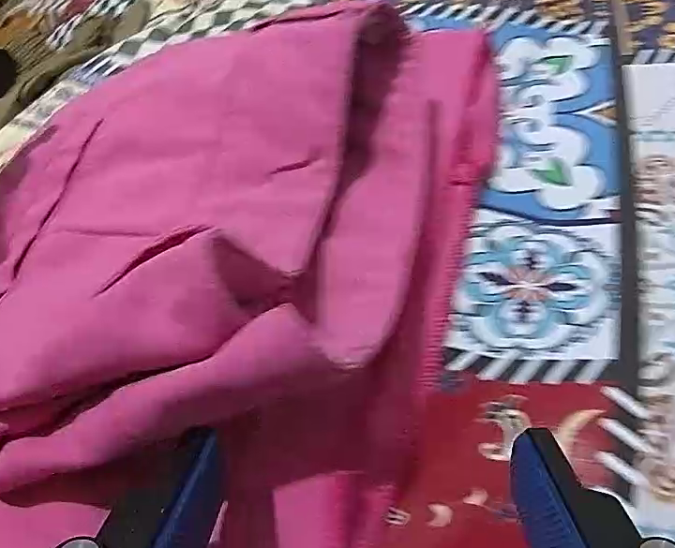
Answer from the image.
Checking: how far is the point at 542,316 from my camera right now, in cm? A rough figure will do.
Roughly 18 cm from the viewpoint.
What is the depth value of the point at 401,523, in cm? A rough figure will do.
Looks like 14 cm.
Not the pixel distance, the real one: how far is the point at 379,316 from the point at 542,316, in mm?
~60 mm
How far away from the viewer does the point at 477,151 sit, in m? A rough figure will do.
That's 0.23 m.
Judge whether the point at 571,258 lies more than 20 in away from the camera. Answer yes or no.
no
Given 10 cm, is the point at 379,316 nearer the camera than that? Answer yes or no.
no
